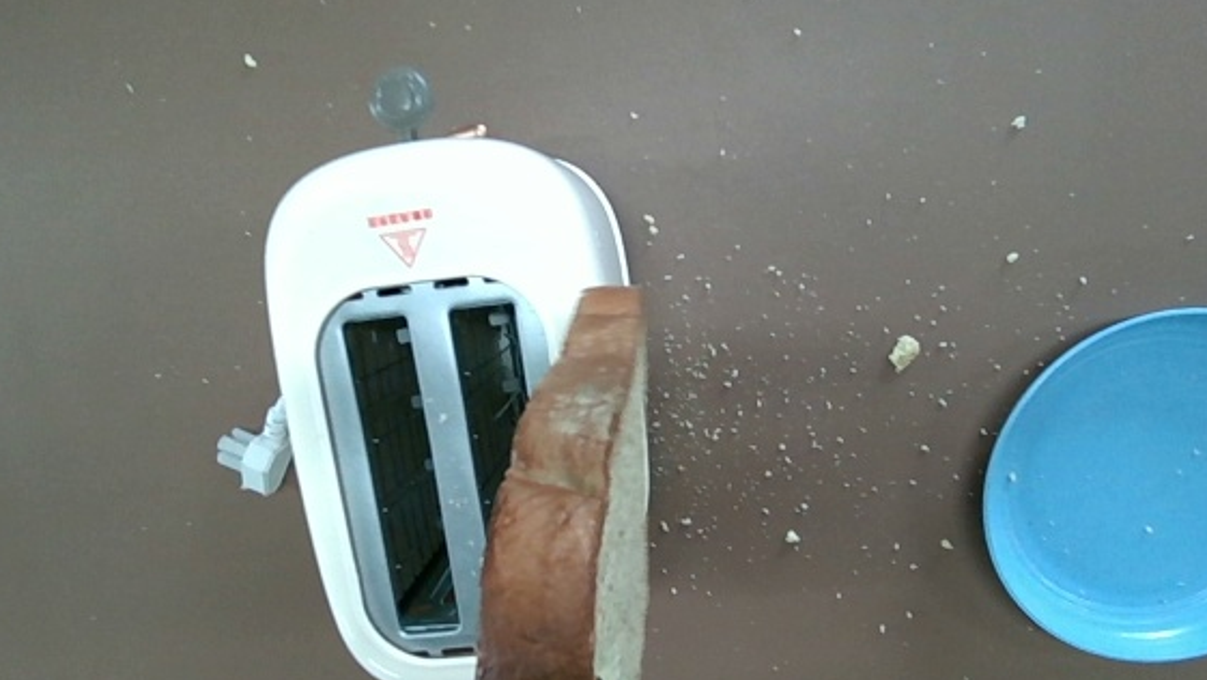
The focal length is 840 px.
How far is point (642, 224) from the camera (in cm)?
45.6
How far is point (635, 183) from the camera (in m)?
0.451
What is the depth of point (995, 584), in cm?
48.5
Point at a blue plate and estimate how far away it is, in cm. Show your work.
Location: (1145, 489)
Opposite edges: (1132, 319), (1132, 661)
Size in pixels = 661 - 319 = 342 px
True size ≈ 19.3 cm
Depth = focal length · true size / size in pixels = 840 · 19.3 / 342 = 47.4 cm
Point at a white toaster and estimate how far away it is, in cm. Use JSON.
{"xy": [414, 239], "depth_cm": 30.1}
